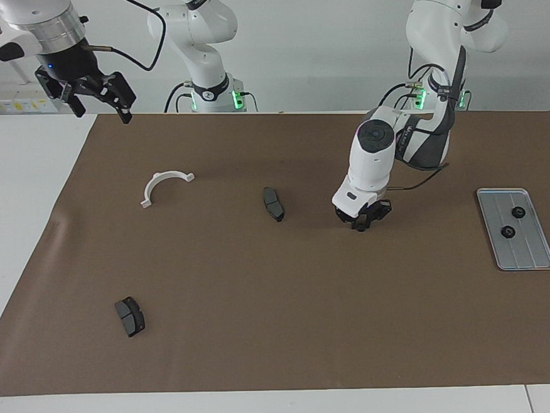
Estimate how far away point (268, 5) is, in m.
1.60
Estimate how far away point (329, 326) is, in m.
0.85
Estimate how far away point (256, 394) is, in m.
0.77
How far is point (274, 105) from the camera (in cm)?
204.1
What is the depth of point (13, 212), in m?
1.00
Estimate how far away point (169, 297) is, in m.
0.88
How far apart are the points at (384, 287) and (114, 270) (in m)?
0.64
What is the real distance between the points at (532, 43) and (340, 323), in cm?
164.9
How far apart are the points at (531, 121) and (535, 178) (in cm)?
24.2
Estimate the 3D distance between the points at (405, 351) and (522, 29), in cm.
157.7
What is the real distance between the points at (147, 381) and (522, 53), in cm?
196.3
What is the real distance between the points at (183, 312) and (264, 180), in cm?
40.0
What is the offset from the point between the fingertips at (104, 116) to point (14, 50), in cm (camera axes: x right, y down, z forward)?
-1.4, -5.7, -18.7
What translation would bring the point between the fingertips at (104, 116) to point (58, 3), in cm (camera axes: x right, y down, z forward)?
4.9, -12.1, -19.0
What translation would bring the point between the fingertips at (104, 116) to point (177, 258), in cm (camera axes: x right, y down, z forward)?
4.8, 30.5, 22.1
